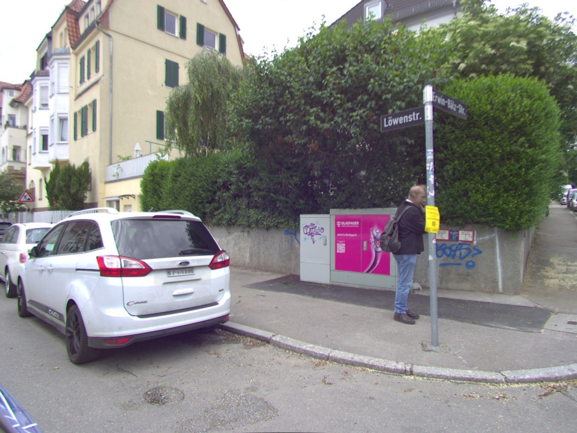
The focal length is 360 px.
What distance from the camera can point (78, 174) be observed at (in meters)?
19.2

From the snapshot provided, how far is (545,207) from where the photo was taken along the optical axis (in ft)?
19.2

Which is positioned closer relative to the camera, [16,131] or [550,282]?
[550,282]

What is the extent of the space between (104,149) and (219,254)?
59.5ft

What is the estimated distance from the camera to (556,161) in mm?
5997

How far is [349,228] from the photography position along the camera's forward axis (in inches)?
278

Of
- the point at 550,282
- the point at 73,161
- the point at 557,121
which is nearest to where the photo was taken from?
the point at 557,121

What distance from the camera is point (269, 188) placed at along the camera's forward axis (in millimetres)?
8511

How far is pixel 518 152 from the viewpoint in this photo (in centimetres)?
581

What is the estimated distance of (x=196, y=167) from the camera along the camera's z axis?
11.0 metres

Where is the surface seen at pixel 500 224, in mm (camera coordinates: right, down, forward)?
(3523, 130, 6010)

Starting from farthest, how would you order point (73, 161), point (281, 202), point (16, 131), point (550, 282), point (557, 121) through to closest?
point (16, 131) > point (73, 161) > point (281, 202) > point (550, 282) > point (557, 121)

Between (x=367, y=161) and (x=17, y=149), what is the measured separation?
4163 cm

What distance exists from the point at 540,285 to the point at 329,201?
13.4 feet

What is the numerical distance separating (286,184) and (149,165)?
32.6 ft

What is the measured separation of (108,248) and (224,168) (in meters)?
6.62

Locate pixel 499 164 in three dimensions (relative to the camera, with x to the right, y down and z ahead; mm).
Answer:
(3474, -830, 5954)

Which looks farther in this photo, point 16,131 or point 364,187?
point 16,131

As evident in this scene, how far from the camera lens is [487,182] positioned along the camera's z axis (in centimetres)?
606

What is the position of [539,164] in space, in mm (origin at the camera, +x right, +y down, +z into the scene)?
(3940, -793, 5678)

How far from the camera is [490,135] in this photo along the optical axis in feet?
19.2

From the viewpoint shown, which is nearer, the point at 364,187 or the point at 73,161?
the point at 364,187

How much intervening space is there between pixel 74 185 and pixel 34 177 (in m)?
16.0
